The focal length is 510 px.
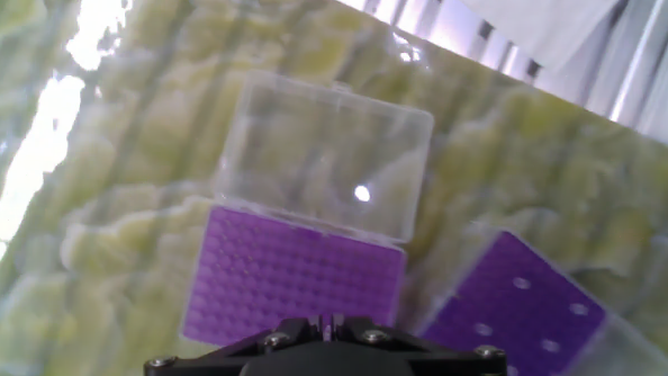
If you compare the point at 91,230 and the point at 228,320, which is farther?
the point at 91,230

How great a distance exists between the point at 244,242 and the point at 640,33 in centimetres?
30.2

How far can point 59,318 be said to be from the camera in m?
0.349

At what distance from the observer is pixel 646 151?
0.346 metres

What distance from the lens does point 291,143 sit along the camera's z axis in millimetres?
348

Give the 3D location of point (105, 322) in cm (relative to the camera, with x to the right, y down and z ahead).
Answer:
(-15.6, 9.1, 34.9)

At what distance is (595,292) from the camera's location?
345 mm

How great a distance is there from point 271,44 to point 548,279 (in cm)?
23.3

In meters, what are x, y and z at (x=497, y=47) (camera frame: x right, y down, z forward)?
(0.112, -0.096, 0.349)

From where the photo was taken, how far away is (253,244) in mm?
304

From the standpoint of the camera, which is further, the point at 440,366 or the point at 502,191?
the point at 502,191

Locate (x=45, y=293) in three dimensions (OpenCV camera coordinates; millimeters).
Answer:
(-196, 72, 349)

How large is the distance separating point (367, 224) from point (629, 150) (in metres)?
0.185

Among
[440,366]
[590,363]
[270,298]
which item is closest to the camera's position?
[440,366]

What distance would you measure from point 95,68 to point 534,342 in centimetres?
33.4

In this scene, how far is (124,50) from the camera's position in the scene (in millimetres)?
350

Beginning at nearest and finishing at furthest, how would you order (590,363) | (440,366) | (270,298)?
(440,366)
(270,298)
(590,363)

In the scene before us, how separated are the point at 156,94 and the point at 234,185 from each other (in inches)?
3.23

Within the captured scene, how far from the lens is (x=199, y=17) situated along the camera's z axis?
1.147 ft

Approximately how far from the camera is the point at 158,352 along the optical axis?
34.8 cm

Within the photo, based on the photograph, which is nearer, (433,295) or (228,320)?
(228,320)

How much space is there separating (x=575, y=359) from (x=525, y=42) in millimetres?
206

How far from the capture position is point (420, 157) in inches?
13.70
